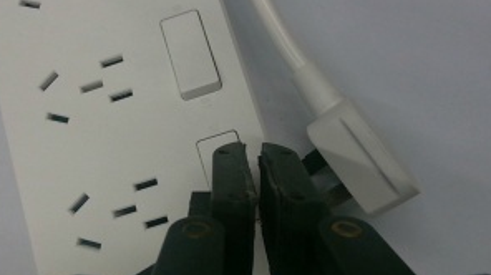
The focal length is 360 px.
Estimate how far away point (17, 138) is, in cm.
12.4
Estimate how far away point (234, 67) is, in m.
0.120
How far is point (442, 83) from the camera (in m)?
0.140
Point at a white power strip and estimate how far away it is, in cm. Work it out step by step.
Location: (126, 98)
Endpoints: (6, 127), (243, 74)
Apparent span = √((243 - 6)² + (127 - 74)²) = 243 px
Physical span ≈ 8.4 cm
Depth = focal length × physical span / apparent span = 360 × 8.4 / 243 = 12.4 cm
